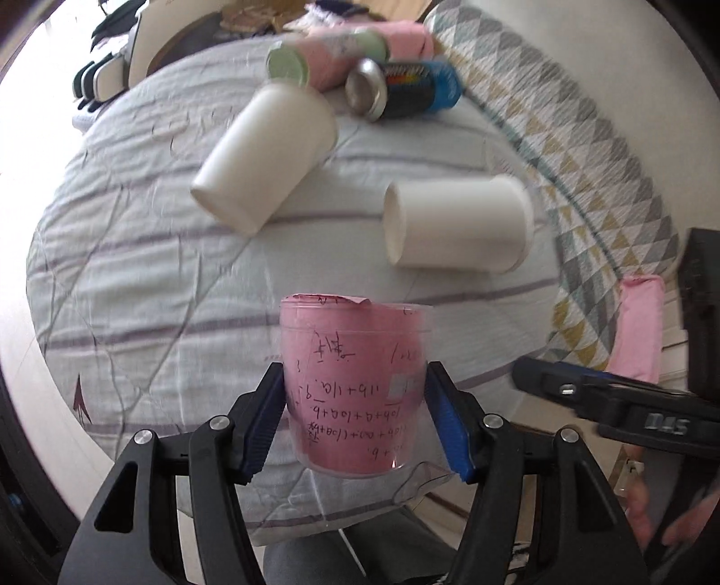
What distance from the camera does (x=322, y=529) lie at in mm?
128

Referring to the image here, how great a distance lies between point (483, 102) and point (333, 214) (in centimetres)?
111.4

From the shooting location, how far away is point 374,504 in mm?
139

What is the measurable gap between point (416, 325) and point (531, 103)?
1.19 meters

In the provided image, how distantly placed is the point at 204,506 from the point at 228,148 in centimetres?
16.0

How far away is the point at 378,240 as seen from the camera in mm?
189

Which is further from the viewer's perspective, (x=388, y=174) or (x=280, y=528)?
(x=388, y=174)

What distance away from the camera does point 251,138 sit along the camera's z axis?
0.425 feet

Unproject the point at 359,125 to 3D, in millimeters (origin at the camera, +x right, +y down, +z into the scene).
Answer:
(5, -157, 222)

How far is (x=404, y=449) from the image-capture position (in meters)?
0.10

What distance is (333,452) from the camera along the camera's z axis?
0.283ft

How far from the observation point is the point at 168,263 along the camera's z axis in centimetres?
15.1

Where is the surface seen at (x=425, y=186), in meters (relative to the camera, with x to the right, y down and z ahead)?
(0.043, -0.065, 0.152)

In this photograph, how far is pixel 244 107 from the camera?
0.20 meters

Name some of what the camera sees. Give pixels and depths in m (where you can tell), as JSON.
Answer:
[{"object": "pale striped quilt", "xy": [135, 279], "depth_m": 0.142}, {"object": "triangle-patterned blanket", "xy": [599, 189]}]

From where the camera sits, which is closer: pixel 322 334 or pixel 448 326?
pixel 322 334

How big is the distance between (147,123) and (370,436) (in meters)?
0.32

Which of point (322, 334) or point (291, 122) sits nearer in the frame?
point (322, 334)
